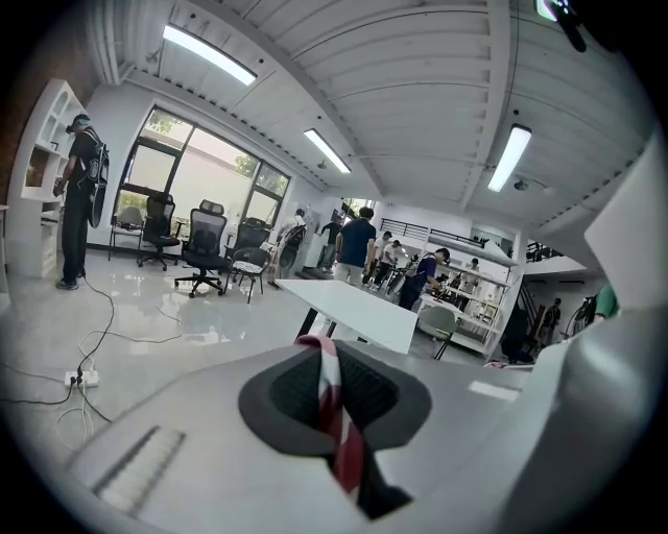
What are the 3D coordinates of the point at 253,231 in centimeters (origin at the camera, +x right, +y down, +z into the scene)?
(-120.5, -52.5, 227.5)

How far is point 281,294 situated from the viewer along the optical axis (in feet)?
8.447

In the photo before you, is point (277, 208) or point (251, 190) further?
point (277, 208)

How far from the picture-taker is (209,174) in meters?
2.415

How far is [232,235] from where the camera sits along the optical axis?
7.907 ft

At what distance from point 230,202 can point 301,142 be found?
1.862m

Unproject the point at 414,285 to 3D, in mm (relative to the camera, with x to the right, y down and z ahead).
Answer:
(1302, 320, 2244)

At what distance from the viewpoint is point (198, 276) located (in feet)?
5.467

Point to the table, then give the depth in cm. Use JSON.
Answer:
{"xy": [355, 311], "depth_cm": 73.6}

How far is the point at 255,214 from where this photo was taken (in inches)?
140.55

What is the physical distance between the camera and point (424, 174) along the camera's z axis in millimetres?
2452

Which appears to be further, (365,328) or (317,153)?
(317,153)

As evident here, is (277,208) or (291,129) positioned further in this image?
(277,208)

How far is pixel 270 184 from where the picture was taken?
3.616 metres

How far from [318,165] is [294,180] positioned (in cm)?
131.1

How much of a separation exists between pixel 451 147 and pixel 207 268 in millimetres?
3539

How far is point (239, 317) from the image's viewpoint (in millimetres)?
1553

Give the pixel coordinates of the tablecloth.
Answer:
(331, 403)

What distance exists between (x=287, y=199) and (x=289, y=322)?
10.753 feet
